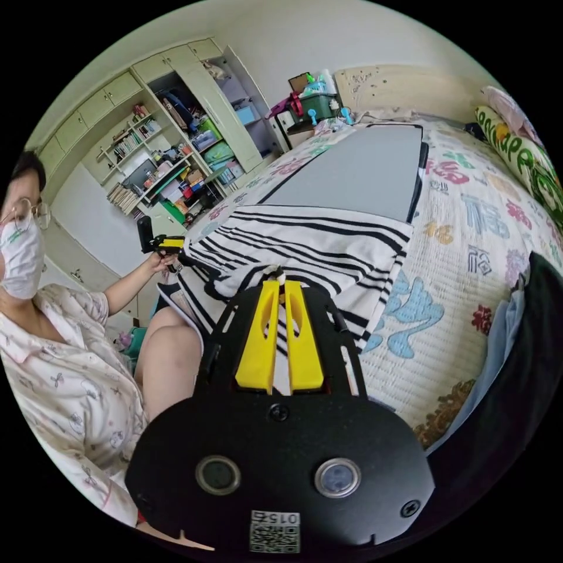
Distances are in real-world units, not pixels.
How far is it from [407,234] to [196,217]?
12.858 ft

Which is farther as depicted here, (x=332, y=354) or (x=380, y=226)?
(x=380, y=226)

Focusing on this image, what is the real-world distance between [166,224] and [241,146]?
2.047 m

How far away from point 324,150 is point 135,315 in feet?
11.692

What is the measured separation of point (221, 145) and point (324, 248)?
3.417 m

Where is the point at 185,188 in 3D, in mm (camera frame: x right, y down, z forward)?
(-1903, -1934, 2602)

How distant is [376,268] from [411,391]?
0.769 feet

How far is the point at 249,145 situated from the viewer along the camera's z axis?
2553 millimetres

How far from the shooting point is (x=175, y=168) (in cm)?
211.5

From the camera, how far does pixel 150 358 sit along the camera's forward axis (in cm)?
30.5

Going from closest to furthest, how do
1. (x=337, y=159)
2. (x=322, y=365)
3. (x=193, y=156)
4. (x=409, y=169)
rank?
(x=322, y=365) < (x=409, y=169) < (x=337, y=159) < (x=193, y=156)

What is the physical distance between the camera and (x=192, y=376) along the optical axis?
0.319 meters

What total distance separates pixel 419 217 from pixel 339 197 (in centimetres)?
25.3

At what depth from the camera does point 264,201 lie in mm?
713

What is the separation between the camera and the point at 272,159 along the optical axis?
10.048 ft

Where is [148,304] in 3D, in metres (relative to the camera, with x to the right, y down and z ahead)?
(-2.335, 0.298, 2.352)

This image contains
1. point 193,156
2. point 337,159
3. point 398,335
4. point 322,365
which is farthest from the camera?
point 193,156

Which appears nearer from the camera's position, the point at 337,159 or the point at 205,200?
the point at 337,159

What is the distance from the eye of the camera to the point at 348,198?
1.509 ft

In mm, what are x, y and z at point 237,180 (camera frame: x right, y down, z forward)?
(-885, -2107, 2844)

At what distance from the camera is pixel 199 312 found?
18.79 inches

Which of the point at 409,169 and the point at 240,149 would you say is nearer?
the point at 409,169

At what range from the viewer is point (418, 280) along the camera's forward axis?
10.65 inches
